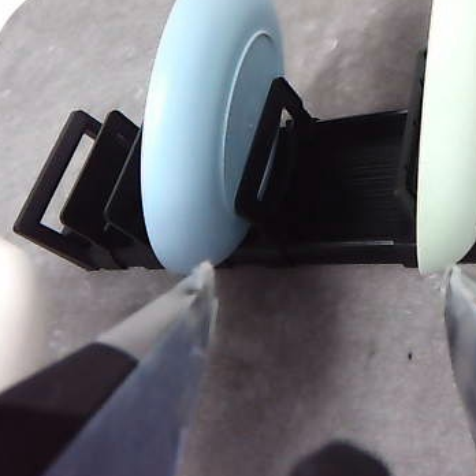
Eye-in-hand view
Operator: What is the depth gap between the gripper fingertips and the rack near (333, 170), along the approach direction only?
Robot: 311 mm
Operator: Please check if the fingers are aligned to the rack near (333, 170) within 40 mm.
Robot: no
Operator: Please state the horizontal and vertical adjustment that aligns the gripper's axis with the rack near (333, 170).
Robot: right by 2 mm, down by 96 mm
